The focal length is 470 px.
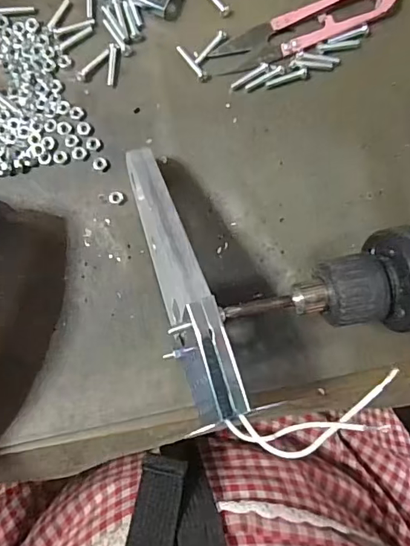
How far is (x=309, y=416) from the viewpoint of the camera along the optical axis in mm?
372

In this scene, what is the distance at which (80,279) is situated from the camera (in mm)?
246

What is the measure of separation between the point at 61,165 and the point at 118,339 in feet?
0.317

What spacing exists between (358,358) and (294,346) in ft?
0.115

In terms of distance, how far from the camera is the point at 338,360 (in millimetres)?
250

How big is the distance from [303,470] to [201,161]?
0.697 feet

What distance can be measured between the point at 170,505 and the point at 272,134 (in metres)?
0.211

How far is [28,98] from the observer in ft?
0.809

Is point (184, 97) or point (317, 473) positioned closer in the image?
point (184, 97)

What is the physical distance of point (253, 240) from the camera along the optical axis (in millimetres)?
251

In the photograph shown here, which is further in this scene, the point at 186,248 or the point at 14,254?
the point at 14,254

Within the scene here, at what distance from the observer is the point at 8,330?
0.240 metres

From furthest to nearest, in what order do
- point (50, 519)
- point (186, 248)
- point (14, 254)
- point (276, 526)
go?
point (50, 519) > point (276, 526) > point (14, 254) > point (186, 248)

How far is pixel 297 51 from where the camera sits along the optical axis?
0.838 feet

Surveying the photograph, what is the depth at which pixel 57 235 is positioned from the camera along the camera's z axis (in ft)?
0.808

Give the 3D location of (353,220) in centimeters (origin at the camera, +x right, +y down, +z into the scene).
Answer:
(7.9, -2.8, 25.3)

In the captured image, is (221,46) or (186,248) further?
(221,46)

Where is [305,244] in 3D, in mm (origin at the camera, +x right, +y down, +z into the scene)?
(53, -15, 251)

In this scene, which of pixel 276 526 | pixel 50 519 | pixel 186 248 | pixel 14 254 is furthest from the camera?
pixel 50 519

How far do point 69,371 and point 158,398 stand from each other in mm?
48

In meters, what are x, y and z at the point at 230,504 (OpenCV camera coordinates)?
(0.014, 0.132, 0.271)

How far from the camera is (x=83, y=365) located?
0.243 meters
